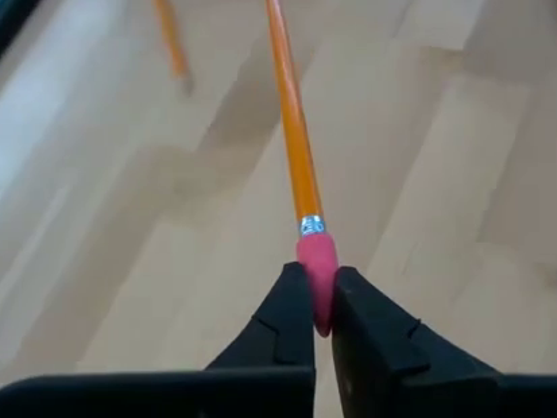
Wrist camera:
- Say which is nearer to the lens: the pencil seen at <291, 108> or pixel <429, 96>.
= pencil seen at <291, 108>
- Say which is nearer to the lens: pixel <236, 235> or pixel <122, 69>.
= pixel <236, 235>
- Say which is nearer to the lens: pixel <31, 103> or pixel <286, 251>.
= pixel <286, 251>
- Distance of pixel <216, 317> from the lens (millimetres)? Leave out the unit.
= 257
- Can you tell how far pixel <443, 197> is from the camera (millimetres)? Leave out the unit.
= 246
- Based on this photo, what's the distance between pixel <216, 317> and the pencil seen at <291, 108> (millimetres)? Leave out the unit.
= 154
